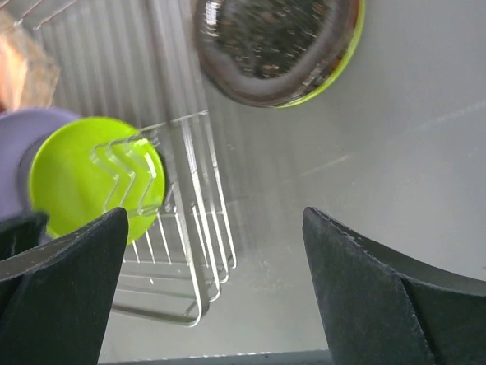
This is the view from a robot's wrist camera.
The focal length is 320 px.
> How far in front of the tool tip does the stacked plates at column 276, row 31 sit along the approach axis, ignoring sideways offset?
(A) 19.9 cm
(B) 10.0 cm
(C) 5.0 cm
A
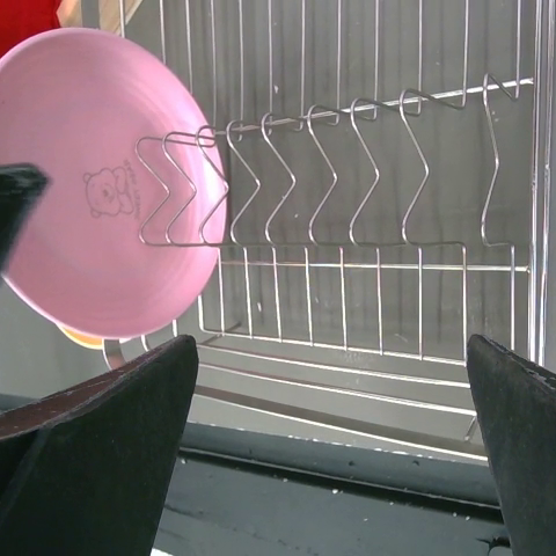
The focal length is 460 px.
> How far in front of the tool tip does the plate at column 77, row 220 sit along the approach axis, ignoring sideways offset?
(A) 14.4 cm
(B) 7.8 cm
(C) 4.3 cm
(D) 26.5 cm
A
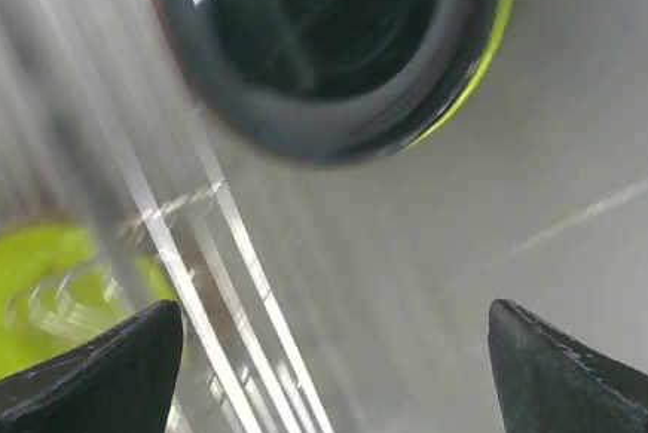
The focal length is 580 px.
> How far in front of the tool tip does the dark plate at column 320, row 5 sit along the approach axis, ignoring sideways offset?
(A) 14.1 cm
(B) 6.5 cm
A
